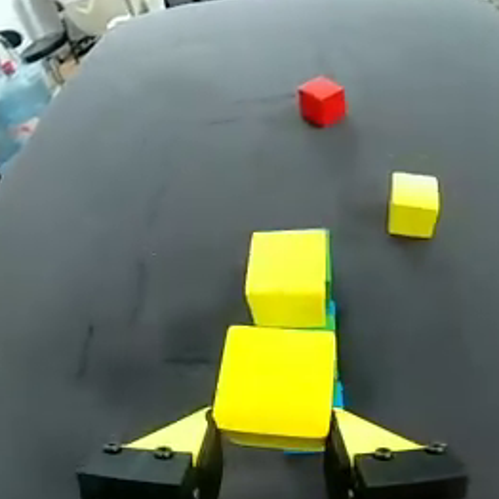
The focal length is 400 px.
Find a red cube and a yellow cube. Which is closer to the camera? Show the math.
Red cube: pixel (322, 99), depth ≈ 31.9 cm
Yellow cube: pixel (277, 372), depth ≈ 10.9 cm
Compare the depths: 10.9 < 31.9
Answer: yellow cube
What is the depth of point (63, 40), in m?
1.733
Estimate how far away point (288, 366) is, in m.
0.110
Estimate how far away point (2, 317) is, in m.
0.266
